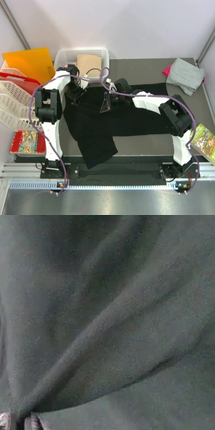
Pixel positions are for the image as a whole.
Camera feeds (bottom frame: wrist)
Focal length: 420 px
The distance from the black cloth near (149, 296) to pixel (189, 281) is 16 millimetres.
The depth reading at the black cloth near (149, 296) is 173 millimetres.
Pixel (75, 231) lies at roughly 179 millimetres from the camera.
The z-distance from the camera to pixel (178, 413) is 185 millimetres.
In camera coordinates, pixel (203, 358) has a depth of 173 millimetres.
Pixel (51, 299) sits 180 millimetres from the camera.
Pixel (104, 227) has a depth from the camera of 179 millimetres.
